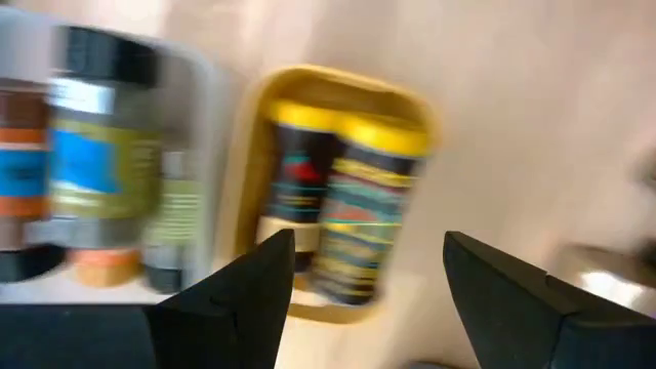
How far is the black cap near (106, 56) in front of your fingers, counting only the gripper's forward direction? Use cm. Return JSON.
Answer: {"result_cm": 6.2}
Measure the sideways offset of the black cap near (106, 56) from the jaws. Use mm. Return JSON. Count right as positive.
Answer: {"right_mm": -112}
